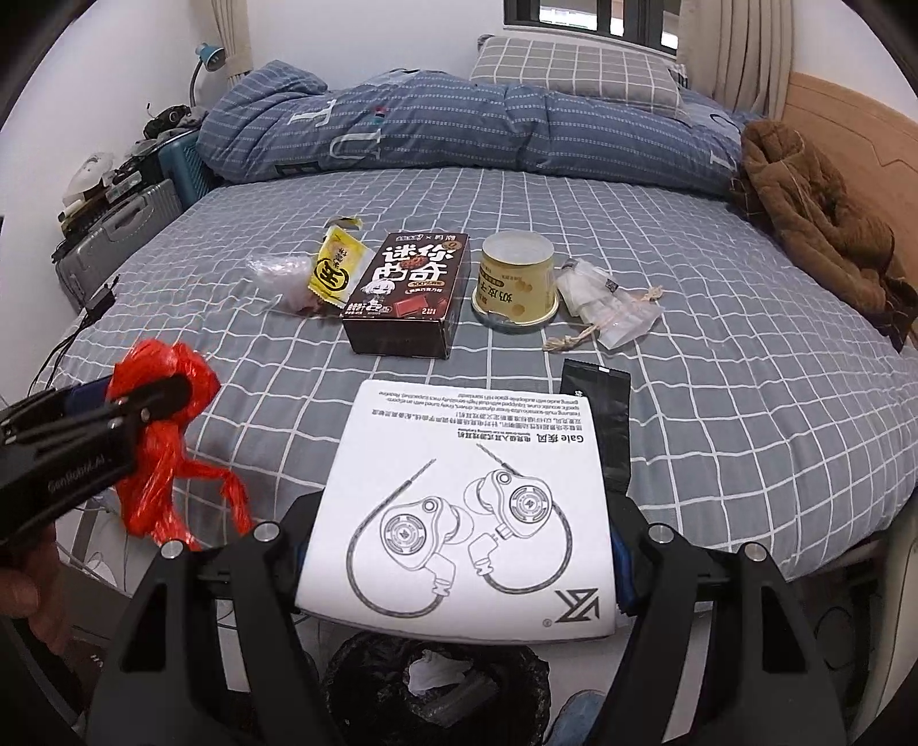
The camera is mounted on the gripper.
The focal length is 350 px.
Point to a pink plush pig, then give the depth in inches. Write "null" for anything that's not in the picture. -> null
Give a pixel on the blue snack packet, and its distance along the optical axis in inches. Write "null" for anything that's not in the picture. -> null
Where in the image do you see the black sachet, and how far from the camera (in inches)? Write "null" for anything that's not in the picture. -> [597, 396], 10.4 inches
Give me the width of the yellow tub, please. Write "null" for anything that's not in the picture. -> about 2.7 inches
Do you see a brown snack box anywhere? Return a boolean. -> true
